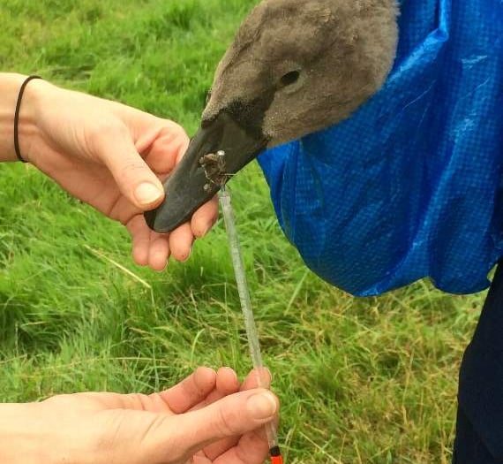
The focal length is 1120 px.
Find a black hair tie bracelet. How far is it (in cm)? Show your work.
Position in the image: (18, 117)
Endpoints: (18, 158), (26, 78)
Apparent span = √((26 − 18)² + (158 − 78)²) = 80 px
Physical span ≈ 5.2 cm
Distance = focal length × physical span / apparent span = 1120 × 5.2 / 80 = 72.8 cm
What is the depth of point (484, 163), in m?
0.53
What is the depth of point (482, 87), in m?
0.51
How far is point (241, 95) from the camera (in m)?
0.55
